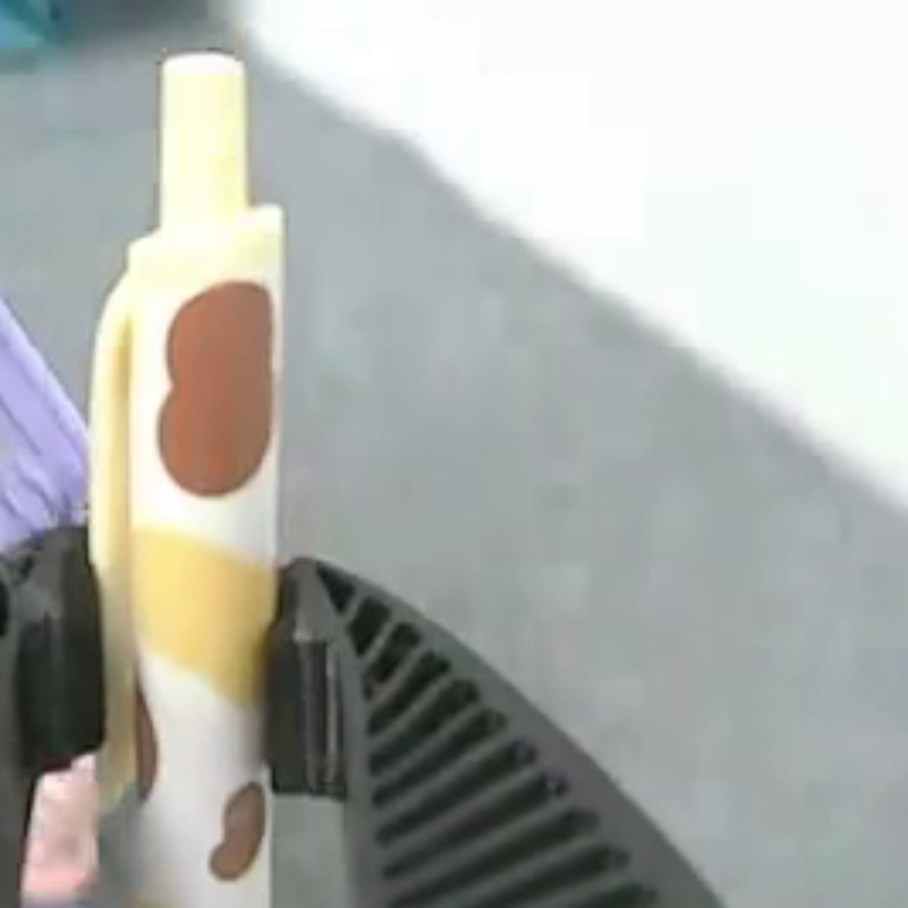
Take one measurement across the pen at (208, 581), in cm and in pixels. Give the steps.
Real span ≈ 1.3 cm
Edge pixels: (103, 581), (273, 581)
Span in pixels = 273 - 103 = 170 px
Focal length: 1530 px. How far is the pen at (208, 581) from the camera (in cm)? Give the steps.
Depth = focal length × real span / span in pixels = 1530 × 1.3 / 170 = 11.7 cm
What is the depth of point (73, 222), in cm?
55.6
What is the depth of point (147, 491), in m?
0.114
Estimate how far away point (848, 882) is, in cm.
42.0
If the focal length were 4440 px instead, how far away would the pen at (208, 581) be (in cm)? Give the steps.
Depth = focal length × real span / span in pixels = 4440 × 1.3 / 170 = 34.0 cm
